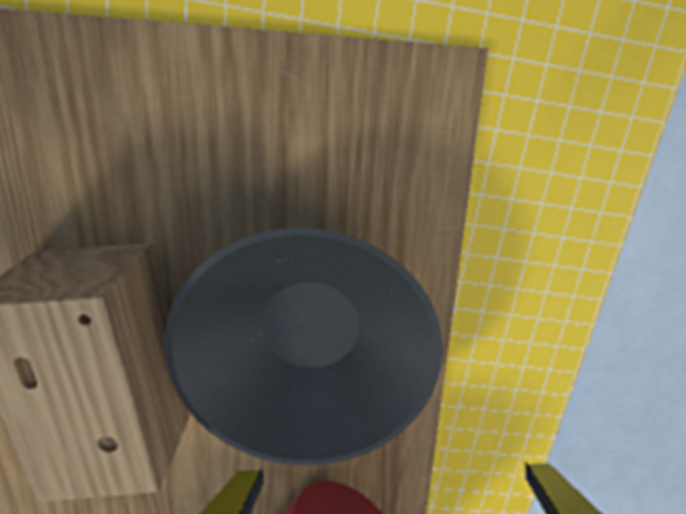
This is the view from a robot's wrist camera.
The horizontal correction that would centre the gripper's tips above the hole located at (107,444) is 109 millimeters.
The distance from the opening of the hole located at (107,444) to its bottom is 3 millimeters.
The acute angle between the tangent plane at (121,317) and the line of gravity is 0°.
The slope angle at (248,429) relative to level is 42°.
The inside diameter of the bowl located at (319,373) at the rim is 106 millimeters.
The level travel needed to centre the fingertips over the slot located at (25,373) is 129 millimeters.
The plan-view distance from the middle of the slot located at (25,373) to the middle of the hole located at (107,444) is 39 millimeters.
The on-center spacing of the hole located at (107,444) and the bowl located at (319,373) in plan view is 78 millimeters.
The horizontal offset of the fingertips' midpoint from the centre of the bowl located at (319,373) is 31 millimeters.
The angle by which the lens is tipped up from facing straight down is 22°.
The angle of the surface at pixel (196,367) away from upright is 48°.
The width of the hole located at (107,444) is 8 millimeters.
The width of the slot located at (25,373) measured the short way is 6 millimeters.
